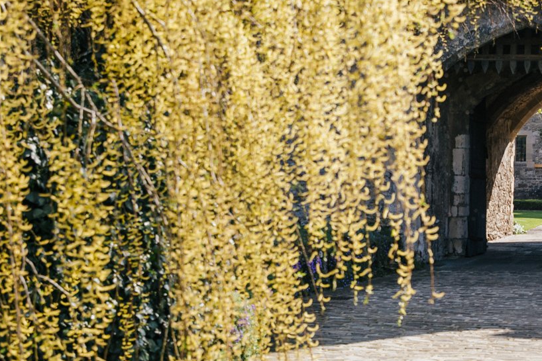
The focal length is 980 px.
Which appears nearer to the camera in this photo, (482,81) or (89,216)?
(89,216)

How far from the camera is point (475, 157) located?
1948 cm

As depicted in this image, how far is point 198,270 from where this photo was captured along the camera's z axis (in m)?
2.63

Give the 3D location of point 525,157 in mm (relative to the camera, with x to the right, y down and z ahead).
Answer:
(11440, -1043, 43457)

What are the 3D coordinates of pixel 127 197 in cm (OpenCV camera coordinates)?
(-45, 5, 313)

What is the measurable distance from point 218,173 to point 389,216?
591 mm

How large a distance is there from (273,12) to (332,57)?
0.22m

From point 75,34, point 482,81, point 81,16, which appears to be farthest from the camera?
point 482,81

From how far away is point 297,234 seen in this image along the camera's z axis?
3.11m

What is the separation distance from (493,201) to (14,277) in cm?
2093

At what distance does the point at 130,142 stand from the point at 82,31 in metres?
2.49

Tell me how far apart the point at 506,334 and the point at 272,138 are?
7.02 meters

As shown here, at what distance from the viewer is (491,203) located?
22.3m

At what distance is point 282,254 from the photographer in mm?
2994

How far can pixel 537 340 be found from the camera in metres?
8.96

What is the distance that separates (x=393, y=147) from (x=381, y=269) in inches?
511

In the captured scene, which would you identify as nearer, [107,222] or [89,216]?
[89,216]

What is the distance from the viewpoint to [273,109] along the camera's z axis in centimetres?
283

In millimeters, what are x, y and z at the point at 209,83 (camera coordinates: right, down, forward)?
(-157, -250, 2555)

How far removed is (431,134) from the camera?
678 inches

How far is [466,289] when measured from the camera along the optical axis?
13178 millimetres

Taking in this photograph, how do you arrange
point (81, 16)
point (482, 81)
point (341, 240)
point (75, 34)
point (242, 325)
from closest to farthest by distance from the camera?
point (341, 240)
point (81, 16)
point (75, 34)
point (242, 325)
point (482, 81)

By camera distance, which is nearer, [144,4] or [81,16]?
[144,4]
